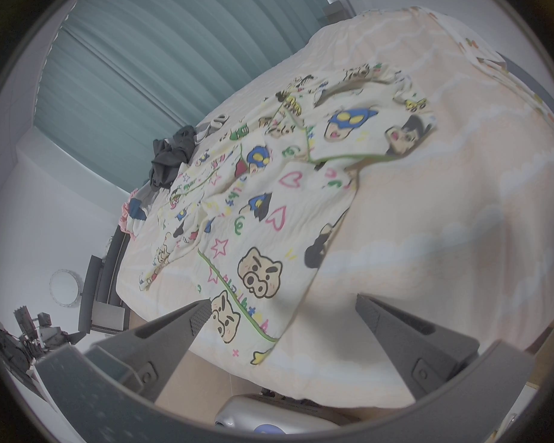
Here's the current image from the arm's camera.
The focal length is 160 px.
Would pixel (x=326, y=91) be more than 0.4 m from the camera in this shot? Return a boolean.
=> False
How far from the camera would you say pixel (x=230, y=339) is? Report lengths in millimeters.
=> ~129 mm
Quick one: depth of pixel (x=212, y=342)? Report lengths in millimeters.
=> ~142 mm
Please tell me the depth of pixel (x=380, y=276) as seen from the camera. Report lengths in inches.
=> ~3.4 in
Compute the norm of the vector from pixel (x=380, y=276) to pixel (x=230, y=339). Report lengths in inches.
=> ~5.8 in
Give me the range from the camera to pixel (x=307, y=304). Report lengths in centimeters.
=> ~10.6 cm
